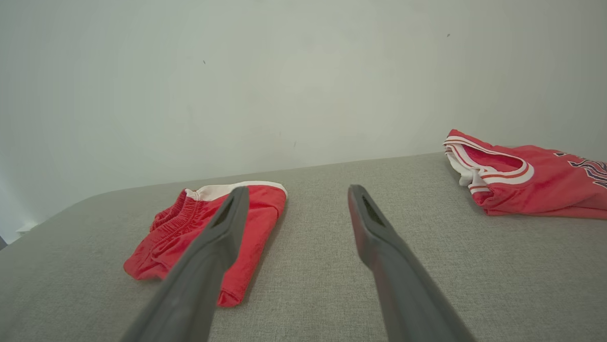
Depth check: which is nearer the camera, point (313, 319) or the red jersey at (536, 182)?
Point (313, 319)
Judge whether point (254, 235) lies more than 50 cm away from the camera.
No
At what distance from the camera does point (399, 58) appear? A rough figure will do.
Roughly 57 cm
